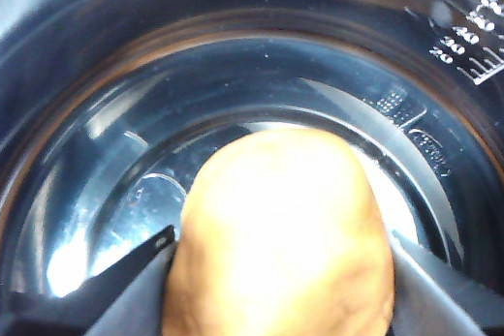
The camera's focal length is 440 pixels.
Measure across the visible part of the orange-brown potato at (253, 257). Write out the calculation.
Real size ≈ 5.3 cm
Edges: (175, 257), (391, 257)
Size in the image = 391 − 175 = 216 px
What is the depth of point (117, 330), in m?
0.10
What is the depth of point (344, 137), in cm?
17.3
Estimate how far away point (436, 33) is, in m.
0.12
